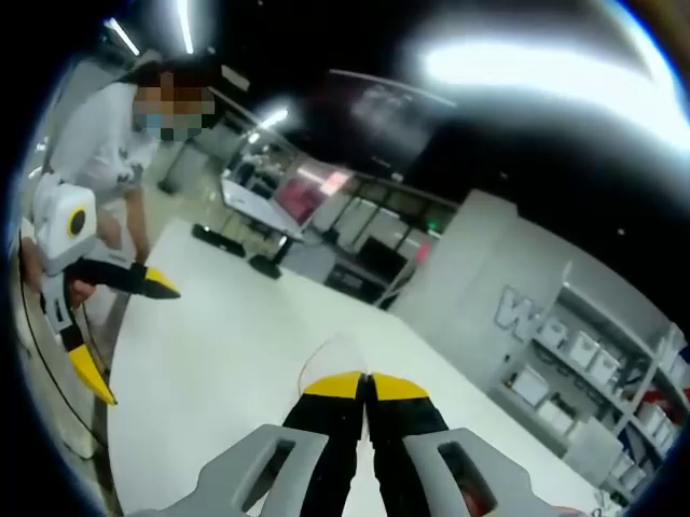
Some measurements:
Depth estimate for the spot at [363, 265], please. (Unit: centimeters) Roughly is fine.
about 279 cm

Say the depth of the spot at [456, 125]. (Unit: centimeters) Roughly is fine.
about 223 cm

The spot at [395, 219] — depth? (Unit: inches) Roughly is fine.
about 158 in

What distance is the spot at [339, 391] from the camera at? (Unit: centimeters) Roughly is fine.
about 9 cm

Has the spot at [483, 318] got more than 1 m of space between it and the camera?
yes

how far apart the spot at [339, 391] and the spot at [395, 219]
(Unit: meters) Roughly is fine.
about 4.09 m

